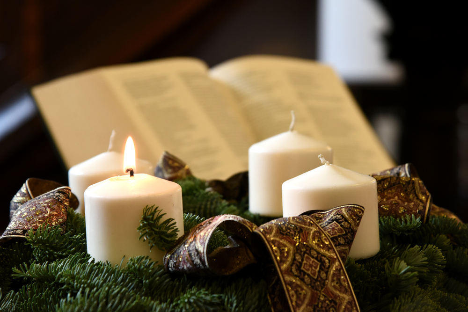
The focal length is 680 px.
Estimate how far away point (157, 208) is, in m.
0.394
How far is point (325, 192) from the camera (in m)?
0.407
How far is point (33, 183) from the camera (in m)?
0.490
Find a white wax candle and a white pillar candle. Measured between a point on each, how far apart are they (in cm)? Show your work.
White wax candle: pixel (335, 195), depth: about 40.7 cm
White pillar candle: pixel (127, 214), depth: about 39.3 cm
Gap in the image plane: about 12.2 cm
Depth gap = 40.7 - 39.3 = 1.4 cm
Total distance = sqrt(gap in the image plane^2 + depth gap^2) = sqrt(12.2^2 + 1.4^2) = 12.3 cm
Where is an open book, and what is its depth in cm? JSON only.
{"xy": [206, 111], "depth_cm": 74.6}
